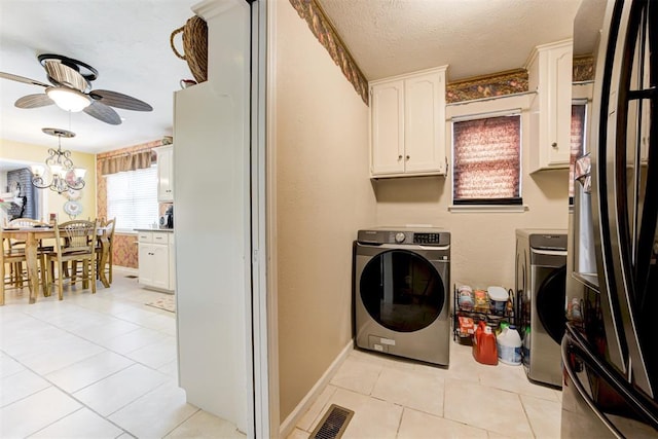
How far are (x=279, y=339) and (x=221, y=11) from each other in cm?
153

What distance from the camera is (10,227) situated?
369 cm

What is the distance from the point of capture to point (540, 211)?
2.21m

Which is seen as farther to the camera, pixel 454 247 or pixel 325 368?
pixel 454 247

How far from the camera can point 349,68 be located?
1.99m

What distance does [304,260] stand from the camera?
1407 millimetres

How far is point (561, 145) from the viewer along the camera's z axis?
188cm

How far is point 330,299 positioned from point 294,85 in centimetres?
127

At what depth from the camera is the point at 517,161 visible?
2.28 meters

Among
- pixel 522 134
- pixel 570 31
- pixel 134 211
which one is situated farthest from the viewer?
pixel 134 211

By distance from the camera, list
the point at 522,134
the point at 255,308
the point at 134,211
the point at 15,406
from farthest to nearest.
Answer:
the point at 134,211
the point at 522,134
the point at 15,406
the point at 255,308

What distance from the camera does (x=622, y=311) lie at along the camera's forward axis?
458mm

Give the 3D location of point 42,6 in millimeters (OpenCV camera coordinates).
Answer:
(-1866, -1387, 1706)

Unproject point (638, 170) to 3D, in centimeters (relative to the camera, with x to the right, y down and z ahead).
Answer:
(53, -8, 44)

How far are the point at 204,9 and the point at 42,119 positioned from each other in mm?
4020

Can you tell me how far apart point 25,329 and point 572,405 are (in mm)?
3898

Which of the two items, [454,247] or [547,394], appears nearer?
[547,394]

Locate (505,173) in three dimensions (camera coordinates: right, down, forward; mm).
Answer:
(1558, -409, 2312)

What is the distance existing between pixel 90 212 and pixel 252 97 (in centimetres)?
627

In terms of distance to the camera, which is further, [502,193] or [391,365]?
[502,193]

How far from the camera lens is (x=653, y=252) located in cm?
42

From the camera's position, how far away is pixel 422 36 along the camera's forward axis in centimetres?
178

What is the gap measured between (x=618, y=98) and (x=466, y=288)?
2.12 m
